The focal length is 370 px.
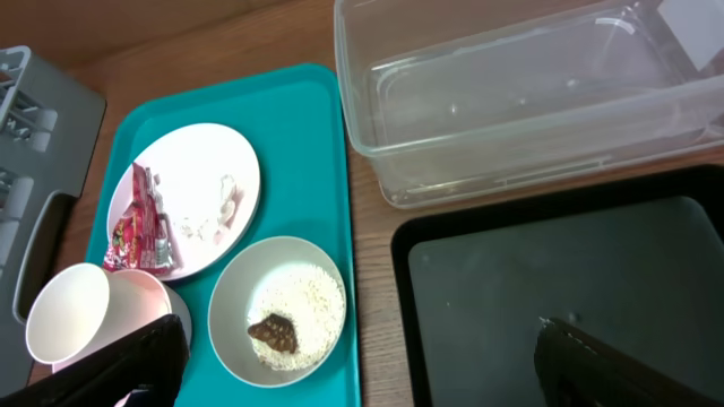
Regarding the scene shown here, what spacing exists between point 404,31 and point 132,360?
0.40 meters

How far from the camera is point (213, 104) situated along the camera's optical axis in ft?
1.56

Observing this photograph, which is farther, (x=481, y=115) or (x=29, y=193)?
(x=29, y=193)

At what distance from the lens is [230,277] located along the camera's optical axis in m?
0.32

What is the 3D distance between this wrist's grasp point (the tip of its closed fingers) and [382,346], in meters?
0.24

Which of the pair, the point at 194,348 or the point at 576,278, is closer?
the point at 576,278

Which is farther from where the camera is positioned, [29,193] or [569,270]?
[29,193]

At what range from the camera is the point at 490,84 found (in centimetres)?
39.2

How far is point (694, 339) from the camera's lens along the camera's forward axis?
0.876ft

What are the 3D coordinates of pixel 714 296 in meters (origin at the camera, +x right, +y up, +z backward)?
(0.268, -0.072, -0.275)

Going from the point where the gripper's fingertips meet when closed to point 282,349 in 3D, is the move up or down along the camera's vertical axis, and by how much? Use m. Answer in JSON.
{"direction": "down", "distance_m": 0.086}

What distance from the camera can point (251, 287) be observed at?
0.34 metres

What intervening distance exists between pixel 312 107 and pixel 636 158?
1.084ft

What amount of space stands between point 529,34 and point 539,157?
16.8 cm

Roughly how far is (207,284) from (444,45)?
0.37 m

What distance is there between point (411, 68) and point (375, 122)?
8.2 cm

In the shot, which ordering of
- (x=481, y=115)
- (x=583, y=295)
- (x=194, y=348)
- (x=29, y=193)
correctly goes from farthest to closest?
(x=29, y=193)
(x=481, y=115)
(x=194, y=348)
(x=583, y=295)

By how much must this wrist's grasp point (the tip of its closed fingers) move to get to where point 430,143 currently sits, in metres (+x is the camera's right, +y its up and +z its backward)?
(0.053, 0.078, -0.173)

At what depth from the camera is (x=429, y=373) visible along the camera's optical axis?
11.69 inches

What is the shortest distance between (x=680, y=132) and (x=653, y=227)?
0.10m

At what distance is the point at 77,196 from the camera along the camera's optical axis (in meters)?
0.46

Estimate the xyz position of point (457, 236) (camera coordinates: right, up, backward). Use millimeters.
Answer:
(91, -32, -336)

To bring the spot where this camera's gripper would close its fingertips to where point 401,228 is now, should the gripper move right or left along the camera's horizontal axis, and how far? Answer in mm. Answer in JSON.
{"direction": "right", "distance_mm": 36}

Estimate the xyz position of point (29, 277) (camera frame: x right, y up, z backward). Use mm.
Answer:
(-363, -84, -401)

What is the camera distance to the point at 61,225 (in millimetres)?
453

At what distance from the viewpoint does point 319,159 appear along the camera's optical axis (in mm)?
404

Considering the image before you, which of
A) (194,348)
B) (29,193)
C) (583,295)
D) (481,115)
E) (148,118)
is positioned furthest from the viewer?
(148,118)
